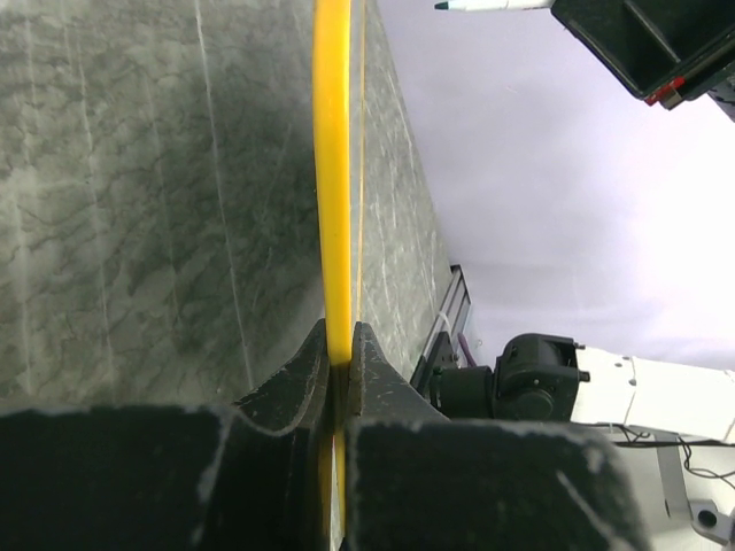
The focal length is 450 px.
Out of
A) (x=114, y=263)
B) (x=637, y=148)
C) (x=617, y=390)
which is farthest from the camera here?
(x=637, y=148)

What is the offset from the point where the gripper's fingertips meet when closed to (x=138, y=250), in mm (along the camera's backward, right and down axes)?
(-44, -92, -30)

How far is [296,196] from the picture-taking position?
320 mm

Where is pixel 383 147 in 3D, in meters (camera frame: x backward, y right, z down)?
(-0.506, 0.019, -0.147)

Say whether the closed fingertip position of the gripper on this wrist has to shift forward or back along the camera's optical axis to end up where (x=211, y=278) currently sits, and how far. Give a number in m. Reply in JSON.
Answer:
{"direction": "forward", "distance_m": 0.081}

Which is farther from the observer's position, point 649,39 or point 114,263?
point 649,39

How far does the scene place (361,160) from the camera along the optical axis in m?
0.441

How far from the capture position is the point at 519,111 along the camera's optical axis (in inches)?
24.47

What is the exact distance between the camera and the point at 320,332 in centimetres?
12.7

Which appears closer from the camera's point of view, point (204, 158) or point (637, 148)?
point (204, 158)

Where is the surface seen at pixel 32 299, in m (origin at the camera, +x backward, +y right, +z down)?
(-0.151, -0.114, 0.007)

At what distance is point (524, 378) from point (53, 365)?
373mm

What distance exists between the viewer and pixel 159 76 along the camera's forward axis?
22.1cm

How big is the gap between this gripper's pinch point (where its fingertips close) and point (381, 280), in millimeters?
287

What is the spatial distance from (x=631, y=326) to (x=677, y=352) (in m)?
0.085

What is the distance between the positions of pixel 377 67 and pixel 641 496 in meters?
0.784

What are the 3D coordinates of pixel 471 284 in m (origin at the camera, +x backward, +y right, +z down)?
(-0.752, 0.176, 0.009)

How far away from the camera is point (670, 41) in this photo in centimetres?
23.3

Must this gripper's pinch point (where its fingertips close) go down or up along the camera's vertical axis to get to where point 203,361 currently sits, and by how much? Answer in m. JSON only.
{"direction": "down", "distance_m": 0.022}

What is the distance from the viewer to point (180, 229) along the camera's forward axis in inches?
8.54

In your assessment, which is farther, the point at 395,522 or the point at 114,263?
the point at 114,263

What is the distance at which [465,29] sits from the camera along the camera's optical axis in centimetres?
60.5

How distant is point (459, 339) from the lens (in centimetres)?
61.4

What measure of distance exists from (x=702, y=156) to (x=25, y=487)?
73.5cm

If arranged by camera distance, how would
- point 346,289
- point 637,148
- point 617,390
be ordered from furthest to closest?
1. point 637,148
2. point 617,390
3. point 346,289

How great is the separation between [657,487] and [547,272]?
1.321 feet

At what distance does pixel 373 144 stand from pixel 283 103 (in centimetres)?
17.1
